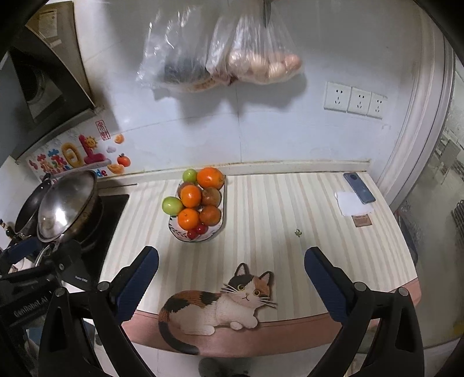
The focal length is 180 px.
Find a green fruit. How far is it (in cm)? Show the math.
Location: (173, 206)
Edge pixels: (164, 198), (179, 212)
Size in the image = √((179 - 164)² + (212 - 198)²) = 21 px
Real size ≈ 5.8 cm
Distance from the camera = focal length × real size / size in the image = 180 × 5.8 / 21 = 49.7 cm
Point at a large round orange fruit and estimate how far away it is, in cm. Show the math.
Location: (187, 217)
Edge pixels: (180, 227), (196, 211)
Size in the image = √((196 - 180)² + (227 - 211)²) = 23 px
Real size ≈ 6.1 cm
Distance from the camera = focal length × real size / size in the image = 180 × 6.1 / 23 = 47.7 cm
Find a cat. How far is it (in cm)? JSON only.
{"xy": [197, 312], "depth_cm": 34.5}
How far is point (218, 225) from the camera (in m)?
0.48
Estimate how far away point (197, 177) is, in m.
0.56
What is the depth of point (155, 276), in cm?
40.8
